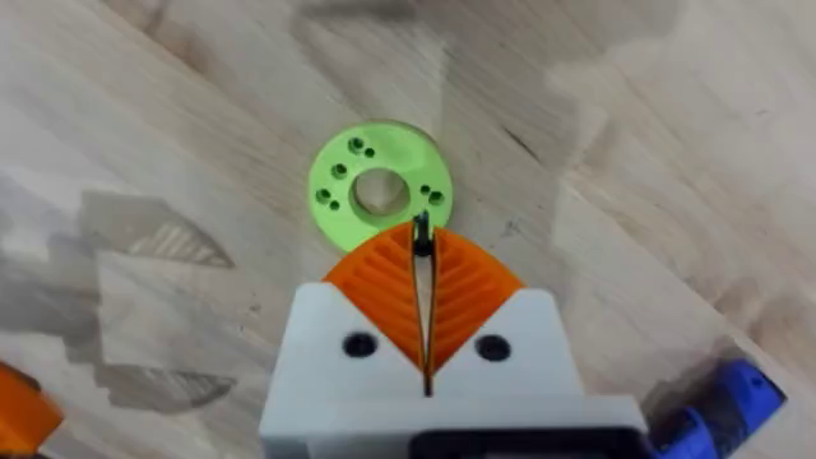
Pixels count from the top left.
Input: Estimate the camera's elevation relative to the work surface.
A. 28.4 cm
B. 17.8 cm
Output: A
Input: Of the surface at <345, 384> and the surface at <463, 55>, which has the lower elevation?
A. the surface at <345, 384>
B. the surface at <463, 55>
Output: B
